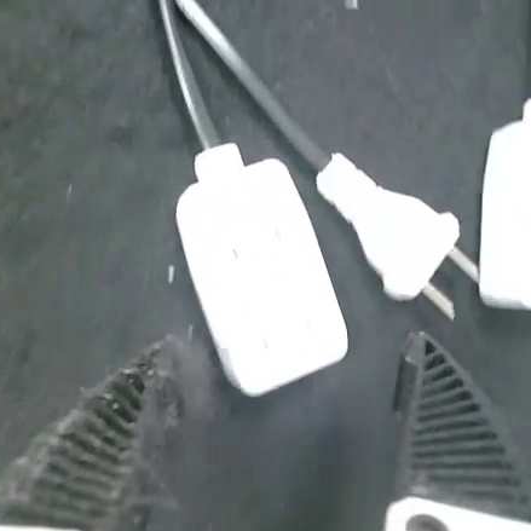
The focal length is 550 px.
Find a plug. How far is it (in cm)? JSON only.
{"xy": [392, 242], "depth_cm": 15.2}
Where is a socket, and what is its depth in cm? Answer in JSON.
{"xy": [259, 272], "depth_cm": 13.7}
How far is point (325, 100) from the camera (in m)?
0.153
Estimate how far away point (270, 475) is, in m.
0.159
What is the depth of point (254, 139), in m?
0.150
